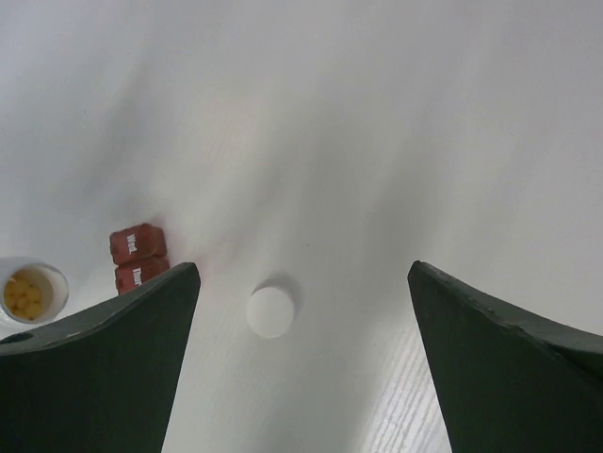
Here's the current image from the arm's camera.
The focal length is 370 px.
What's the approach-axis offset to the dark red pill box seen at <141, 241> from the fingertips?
The dark red pill box seen at <141, 241> is 0.100 m ahead.
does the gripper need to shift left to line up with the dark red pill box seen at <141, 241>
yes
